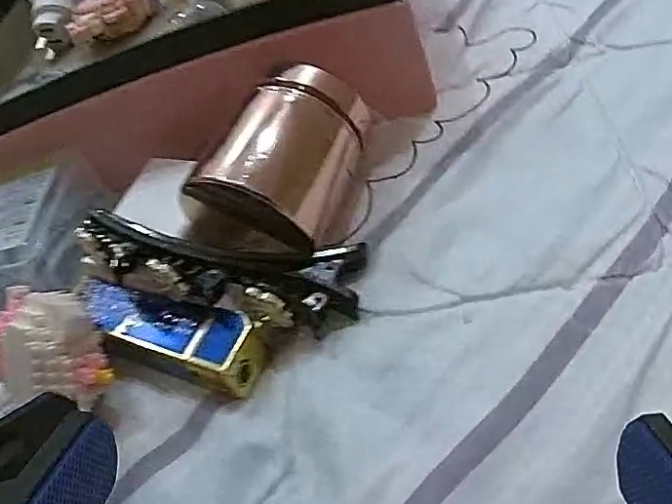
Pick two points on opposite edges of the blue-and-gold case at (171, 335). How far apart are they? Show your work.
True size ≈ 2.1 cm
Edge pixels: (161, 369), (182, 303)
Size in pixels = √((182 − 161)² + (369 − 303)²) = 69 px
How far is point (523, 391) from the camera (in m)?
0.140
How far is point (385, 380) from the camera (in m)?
0.154
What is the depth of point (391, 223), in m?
0.186
